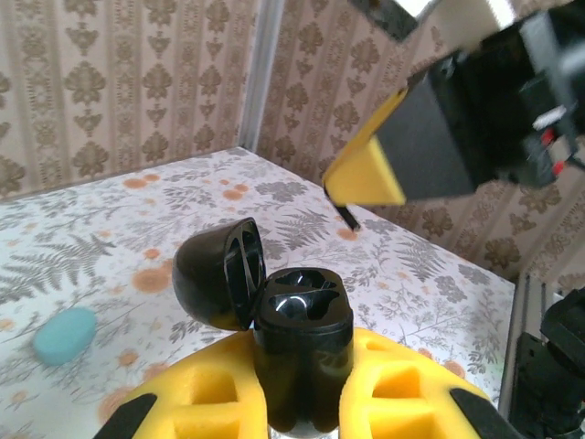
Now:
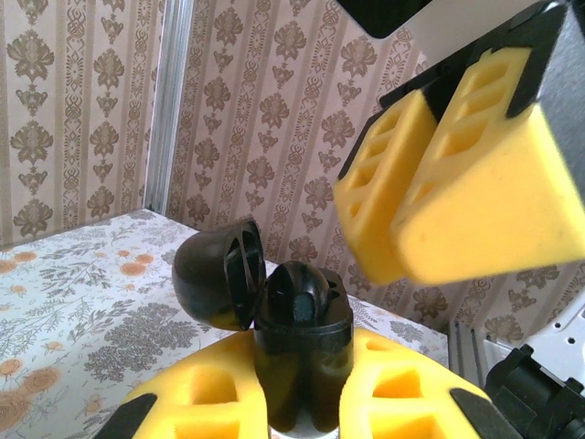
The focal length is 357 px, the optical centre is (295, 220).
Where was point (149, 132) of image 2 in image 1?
[246, 75]
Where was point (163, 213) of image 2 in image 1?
[254, 151]
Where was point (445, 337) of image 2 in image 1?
[513, 285]
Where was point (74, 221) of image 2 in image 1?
[183, 153]
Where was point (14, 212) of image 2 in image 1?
[142, 141]
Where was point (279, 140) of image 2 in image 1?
[367, 85]
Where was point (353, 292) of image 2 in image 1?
[424, 236]
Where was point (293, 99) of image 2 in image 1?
[385, 44]
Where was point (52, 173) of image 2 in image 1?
[170, 110]
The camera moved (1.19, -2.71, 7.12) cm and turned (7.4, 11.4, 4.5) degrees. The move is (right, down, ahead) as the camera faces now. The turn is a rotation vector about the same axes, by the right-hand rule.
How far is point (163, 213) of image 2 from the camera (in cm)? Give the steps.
Match in image 1: (254, 151)
Lens distortion: small
Without the rotation = (254, 151) rotated by (-7.4, -11.4, -4.5) degrees = (177, 202)
Parallax in x = 177 − 163 = 14 px
Pixels from centre = 177 − 295 = -118 px
Depth = (focal length × move right − pixels from centre × move ahead) / parallax = (357 × 1.19 − (-118) × 7.12) / 14 = (424.83 − (-840.16)) / 14 = 1264.99 / 14 = 90.4 cm
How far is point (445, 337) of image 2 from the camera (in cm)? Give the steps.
Match in image 1: (513, 285)
Lens distortion: small
Without the rotation = (513, 285) rotated by (-7.4, -11.4, -4.5) degrees = (435, 312)
Parallax in y = 312 − 337 = -25 px
Pixels from centre = 312 − 220 = 92 px
Depth = (focal length × move down − pixels from centre × move ahead) / parallax = (357 × (-2.71) − 92 × 7.12) / (-25) = (-967.47 − 655.04) / (-25) = -1622.51 / (-25) = 64.9 cm
